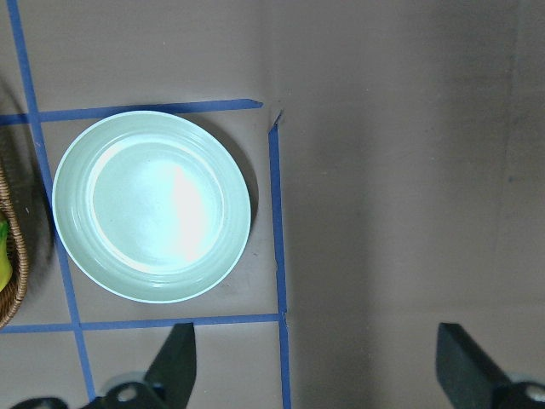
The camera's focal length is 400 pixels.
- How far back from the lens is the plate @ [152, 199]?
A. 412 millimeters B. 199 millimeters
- A.
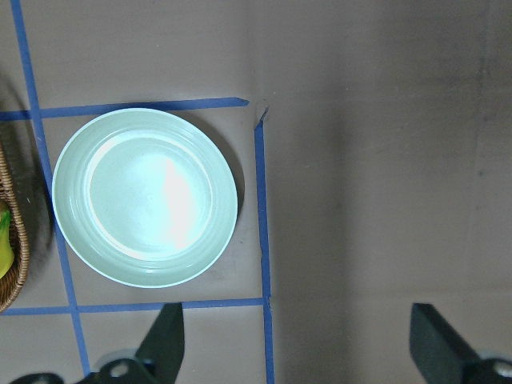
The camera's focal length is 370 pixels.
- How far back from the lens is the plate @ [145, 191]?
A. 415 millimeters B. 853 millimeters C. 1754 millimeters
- A.
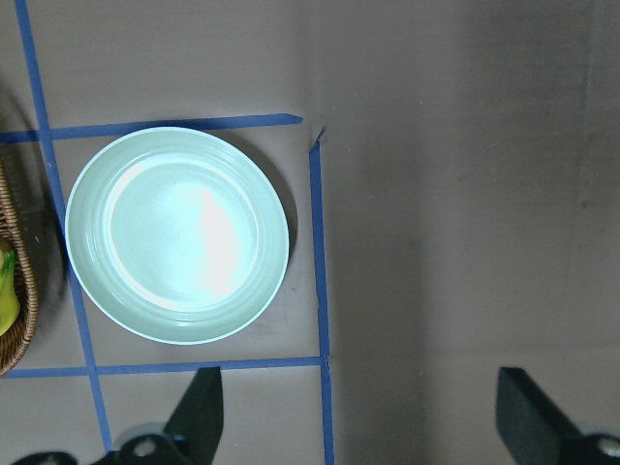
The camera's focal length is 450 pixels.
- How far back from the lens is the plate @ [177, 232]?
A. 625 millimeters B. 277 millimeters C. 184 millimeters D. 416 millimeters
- D.
